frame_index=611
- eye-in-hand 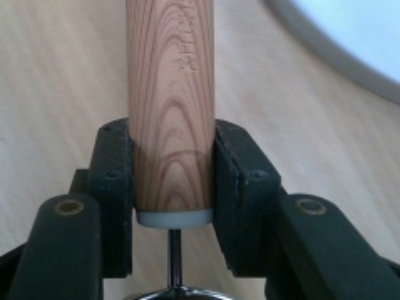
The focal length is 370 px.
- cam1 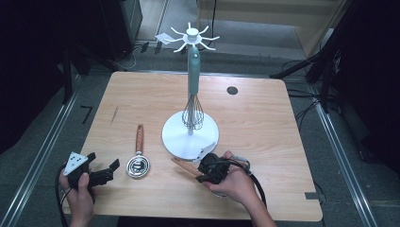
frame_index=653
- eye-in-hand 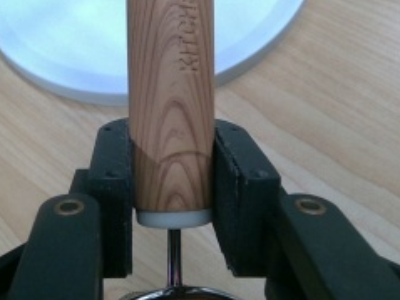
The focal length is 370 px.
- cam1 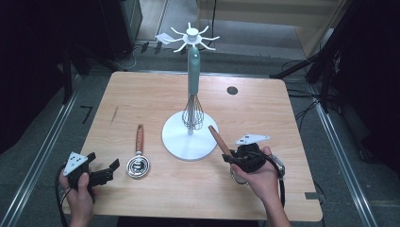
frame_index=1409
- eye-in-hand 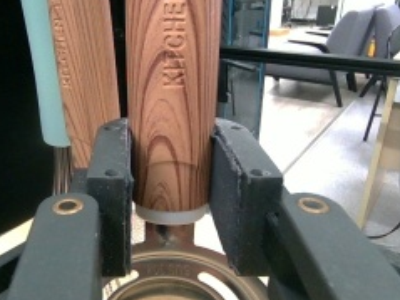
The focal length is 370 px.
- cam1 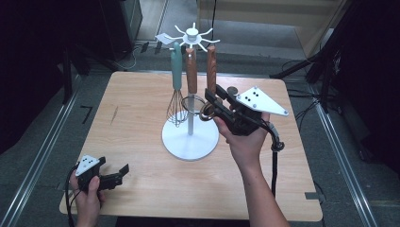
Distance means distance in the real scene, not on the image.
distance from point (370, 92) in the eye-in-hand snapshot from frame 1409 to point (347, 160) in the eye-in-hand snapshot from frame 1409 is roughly 58 inches
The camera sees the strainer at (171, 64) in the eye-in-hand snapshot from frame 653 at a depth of 4 inches.
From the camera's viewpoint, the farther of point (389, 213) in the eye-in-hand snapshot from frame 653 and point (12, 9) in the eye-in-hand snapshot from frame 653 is point (12, 9) in the eye-in-hand snapshot from frame 653.
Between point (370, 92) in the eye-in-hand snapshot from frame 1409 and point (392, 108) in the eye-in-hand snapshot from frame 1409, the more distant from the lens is point (370, 92) in the eye-in-hand snapshot from frame 1409.
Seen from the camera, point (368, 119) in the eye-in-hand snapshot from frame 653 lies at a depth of 7 inches.
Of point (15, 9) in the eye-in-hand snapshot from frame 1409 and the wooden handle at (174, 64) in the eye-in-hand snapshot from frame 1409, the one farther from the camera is point (15, 9) in the eye-in-hand snapshot from frame 1409.
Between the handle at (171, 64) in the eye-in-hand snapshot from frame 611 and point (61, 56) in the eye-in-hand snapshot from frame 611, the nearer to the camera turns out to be the handle at (171, 64) in the eye-in-hand snapshot from frame 611.
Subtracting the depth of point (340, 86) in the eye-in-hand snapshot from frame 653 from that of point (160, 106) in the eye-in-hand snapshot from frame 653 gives -4 inches.
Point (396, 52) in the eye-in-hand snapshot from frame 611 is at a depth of 5 inches.
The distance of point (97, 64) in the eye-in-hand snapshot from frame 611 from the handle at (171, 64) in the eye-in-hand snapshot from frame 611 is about 2 inches.
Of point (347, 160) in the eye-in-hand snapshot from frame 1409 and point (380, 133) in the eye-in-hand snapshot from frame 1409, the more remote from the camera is point (347, 160) in the eye-in-hand snapshot from frame 1409.
